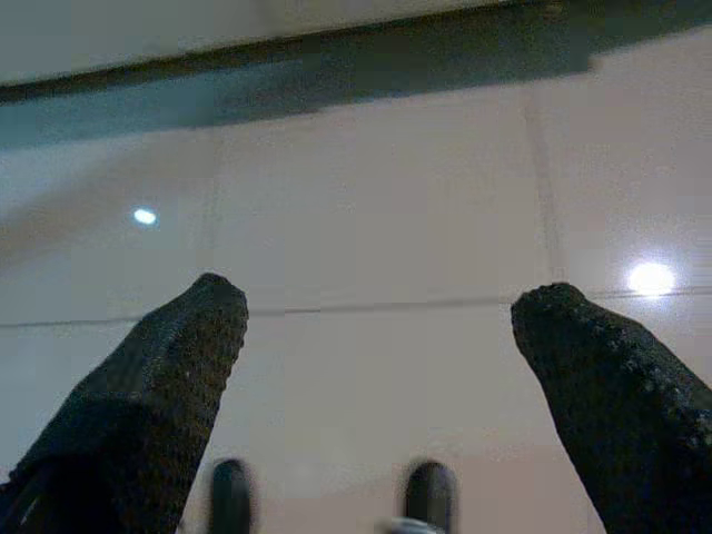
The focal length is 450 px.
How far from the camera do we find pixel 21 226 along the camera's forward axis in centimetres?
89.3

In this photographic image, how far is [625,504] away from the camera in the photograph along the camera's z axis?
0.067 meters

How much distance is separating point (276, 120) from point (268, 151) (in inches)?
2.63

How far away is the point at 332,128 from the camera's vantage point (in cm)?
85.5

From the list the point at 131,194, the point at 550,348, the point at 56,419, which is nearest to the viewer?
the point at 56,419

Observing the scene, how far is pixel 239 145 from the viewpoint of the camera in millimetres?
863

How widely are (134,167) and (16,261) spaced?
0.964 feet

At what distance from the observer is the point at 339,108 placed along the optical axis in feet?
2.841

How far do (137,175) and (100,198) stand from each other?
0.279 ft

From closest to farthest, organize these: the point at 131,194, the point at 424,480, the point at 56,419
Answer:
1. the point at 56,419
2. the point at 424,480
3. the point at 131,194

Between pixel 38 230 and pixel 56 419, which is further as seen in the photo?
pixel 38 230

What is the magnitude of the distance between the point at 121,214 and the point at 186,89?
0.926 ft

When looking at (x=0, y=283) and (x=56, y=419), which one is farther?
(x=0, y=283)

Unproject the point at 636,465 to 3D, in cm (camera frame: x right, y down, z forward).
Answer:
(4.0, 2.9, 6.4)

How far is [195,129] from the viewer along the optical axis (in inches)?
34.74

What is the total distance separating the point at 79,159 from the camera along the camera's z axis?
0.907m

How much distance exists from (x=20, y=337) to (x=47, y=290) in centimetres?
9.5

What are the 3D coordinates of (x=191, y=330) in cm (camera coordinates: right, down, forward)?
(-2.7, 1.2, 7.5)

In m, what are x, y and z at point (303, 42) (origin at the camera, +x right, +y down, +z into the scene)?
(-0.108, -0.444, 0.911)

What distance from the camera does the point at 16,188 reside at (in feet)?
2.998

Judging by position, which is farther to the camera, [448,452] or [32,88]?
[32,88]

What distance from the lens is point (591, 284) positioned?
0.660 meters

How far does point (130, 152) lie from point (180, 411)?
95.4 centimetres
